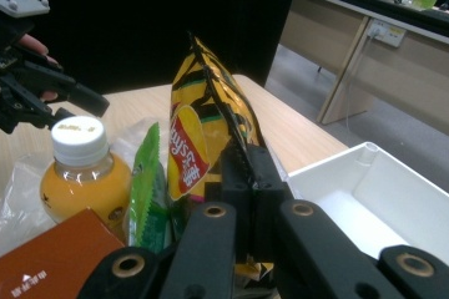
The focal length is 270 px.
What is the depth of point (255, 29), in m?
1.376
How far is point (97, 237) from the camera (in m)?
0.090
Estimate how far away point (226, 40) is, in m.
1.473
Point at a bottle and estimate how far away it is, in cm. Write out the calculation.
Position in the image: (86, 178)
Edges: (49, 167), (129, 183)
Size in pixels = √((129 - 49)² + (183 - 167)²) = 82 px
True size ≈ 5.1 cm
Distance = focal length · true size / size in pixels = 270 · 5.1 / 82 = 16.8 cm
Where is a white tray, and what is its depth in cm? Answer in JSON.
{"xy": [386, 206], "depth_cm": 35.6}
